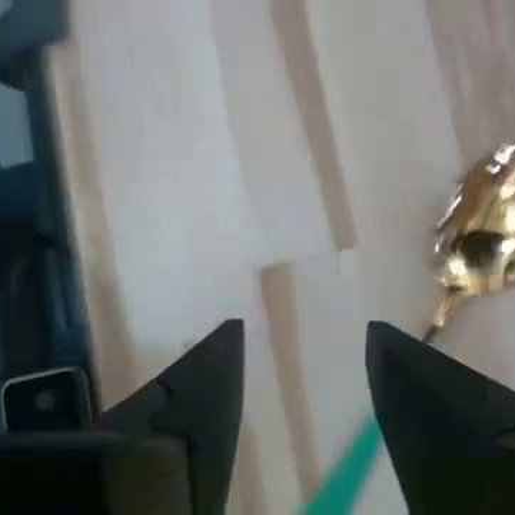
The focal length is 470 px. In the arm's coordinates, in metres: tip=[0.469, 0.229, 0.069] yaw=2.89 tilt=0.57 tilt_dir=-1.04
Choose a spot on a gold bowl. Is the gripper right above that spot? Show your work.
Gold bowl: pixel (498, 235)
Where the gripper would land: (369, 314)
Gap right in the image: about 0.043 m
Gap up in the image: about 0.028 m
Image right, in the arm's axes = (cos(yaw), sin(yaw)) = (cos(2.89), sin(2.89)) = (-0.969, 0.249)
Image up, in the arm's axes = (-sin(yaw), cos(yaw)) = (-0.249, -0.969)
Move = gap right * image right + gap up * image up = 0.043 * (-0.969, 0.249) + 0.028 * (-0.249, -0.969) = (-0.049, -0.016) m
Target = tip + move = (0.469, 0.229) + (-0.049, -0.016) = (0.420, 0.213) m
Length of the move = sqrt((-0.049)^2 + (-0.016)^2) = 0.052 m
Lined up (within 0.02 m)? 0.052 >= 0.02, so no
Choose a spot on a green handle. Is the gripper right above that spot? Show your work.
Green handle: pixel (355, 465)
Where the gripper would land: (369, 314)
Gap right in the image: about -0.005 m
Gap up in the image: about -0.057 m
Image right, in the arm's axes = (cos(yaw), sin(yaw)) = (cos(2.89), sin(2.89)) = (-0.969, 0.249)
Image up, in the arm's axes = (-sin(yaw), cos(yaw)) = (-0.249, -0.969)
Move = gap right * image right + gap up * image up = -0.005 * (-0.969, 0.249) + (-0.057) * (-0.249, -0.969) = (0.019, 0.054) m
Target = tip + move = (0.469, 0.229) + (0.019, 0.054) = (0.488, 0.283) m
Length of the move = sqrt(0.019^2 + 0.054^2) = 0.057 m
Lined up (within 0.02 m)? 0.057 >= 0.02, so no
